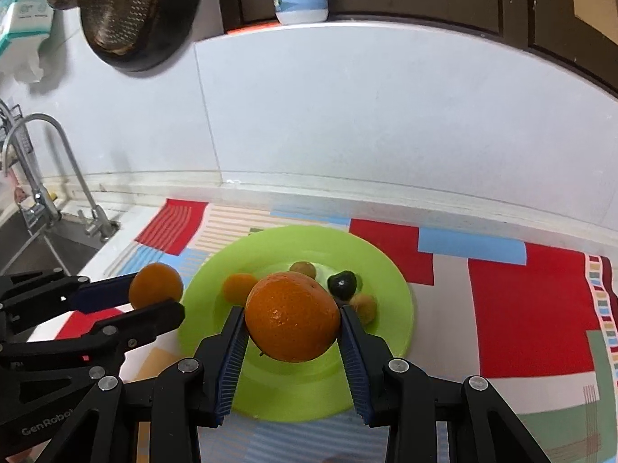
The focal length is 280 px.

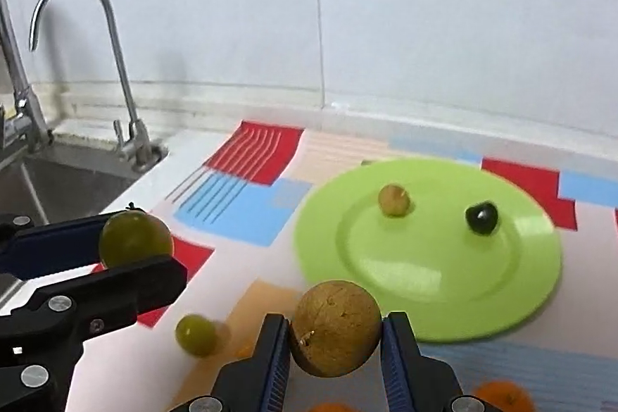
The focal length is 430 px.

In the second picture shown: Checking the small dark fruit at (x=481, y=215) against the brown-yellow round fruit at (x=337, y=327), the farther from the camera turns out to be the small dark fruit.
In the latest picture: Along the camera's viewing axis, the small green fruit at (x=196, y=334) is 27.2 cm out.
